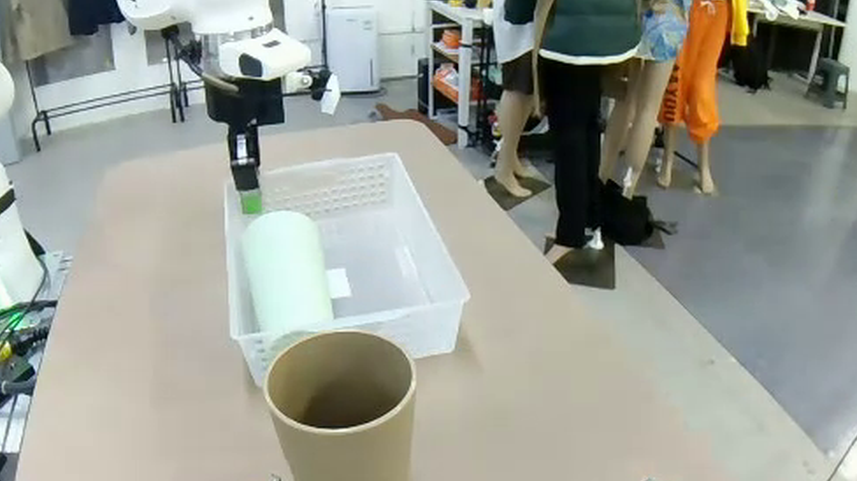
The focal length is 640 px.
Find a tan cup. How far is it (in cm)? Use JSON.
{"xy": [341, 466], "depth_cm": 33.7}
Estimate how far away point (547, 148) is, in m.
3.288
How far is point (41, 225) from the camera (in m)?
2.561
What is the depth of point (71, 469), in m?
0.472
